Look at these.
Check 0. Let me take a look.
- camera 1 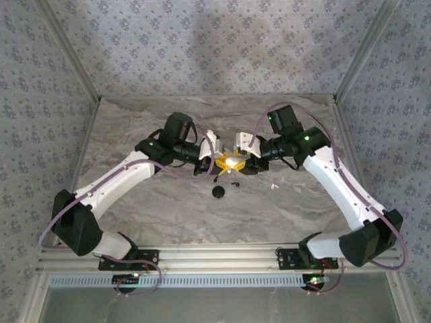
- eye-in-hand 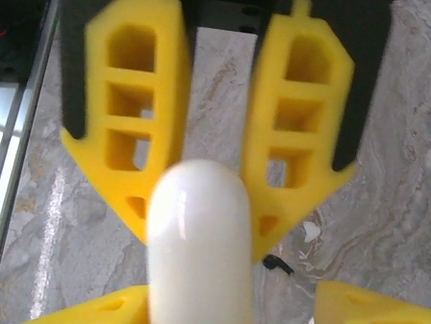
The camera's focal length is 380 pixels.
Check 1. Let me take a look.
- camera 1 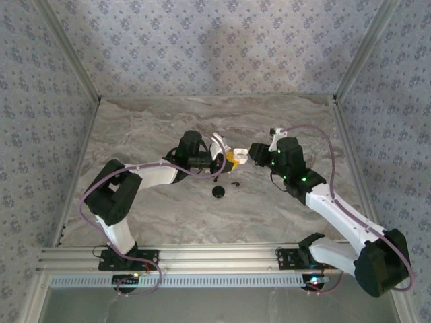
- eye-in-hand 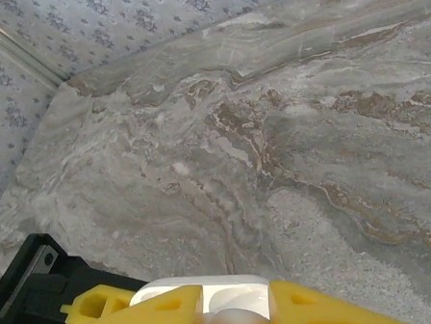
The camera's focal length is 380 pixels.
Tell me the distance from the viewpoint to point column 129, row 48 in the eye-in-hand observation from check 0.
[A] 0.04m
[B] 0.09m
B
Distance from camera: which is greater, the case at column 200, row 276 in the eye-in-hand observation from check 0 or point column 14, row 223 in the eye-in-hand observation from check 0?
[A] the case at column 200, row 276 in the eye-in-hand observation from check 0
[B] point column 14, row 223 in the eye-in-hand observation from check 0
B
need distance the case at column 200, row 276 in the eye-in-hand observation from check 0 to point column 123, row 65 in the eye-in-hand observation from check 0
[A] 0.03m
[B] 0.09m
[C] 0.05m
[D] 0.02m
C
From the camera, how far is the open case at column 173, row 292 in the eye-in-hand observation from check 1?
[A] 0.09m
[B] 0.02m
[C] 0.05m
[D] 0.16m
A
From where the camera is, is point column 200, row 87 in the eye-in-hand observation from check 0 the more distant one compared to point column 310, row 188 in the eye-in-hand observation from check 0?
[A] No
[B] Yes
B
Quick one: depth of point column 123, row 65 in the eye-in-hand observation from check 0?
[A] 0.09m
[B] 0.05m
A
